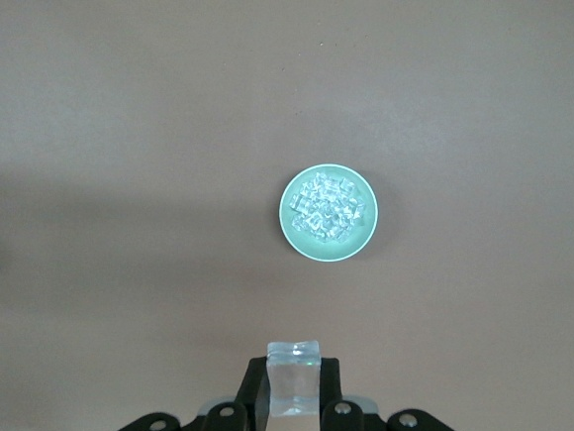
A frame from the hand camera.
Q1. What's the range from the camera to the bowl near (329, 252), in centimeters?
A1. 55.2 cm

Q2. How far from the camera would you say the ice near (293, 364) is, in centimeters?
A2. 15.0 cm

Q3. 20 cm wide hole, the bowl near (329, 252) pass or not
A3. yes

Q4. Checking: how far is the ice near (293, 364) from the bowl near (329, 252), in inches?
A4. 15.9 in

